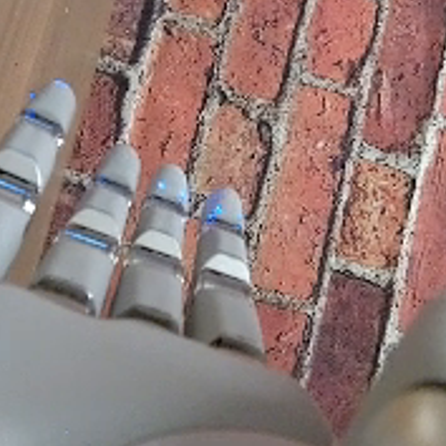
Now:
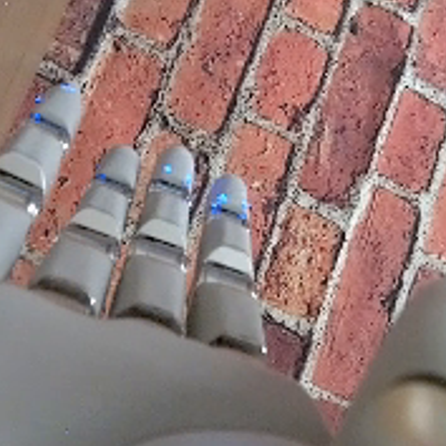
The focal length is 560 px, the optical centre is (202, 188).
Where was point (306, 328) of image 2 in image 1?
[386, 279]
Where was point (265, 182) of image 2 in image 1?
[329, 141]
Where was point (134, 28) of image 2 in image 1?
[182, 10]
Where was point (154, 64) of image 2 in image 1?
[206, 41]
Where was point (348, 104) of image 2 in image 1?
[405, 50]
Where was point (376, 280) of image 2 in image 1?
out of view
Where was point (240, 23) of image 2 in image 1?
out of view
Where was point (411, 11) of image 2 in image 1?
out of view
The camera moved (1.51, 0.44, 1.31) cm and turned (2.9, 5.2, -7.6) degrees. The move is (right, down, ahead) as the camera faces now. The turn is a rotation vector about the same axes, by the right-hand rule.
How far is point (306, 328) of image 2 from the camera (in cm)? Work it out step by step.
Same point in image 1: (386, 279)
Lens distortion: small, but non-square pixels can throw off triangulation
Estimated depth ≈ 50.9 cm
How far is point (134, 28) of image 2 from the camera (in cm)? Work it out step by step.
Same point in image 1: (182, 10)
Lens distortion: small, but non-square pixels can throw off triangulation
Estimated depth ≈ 51.5 cm
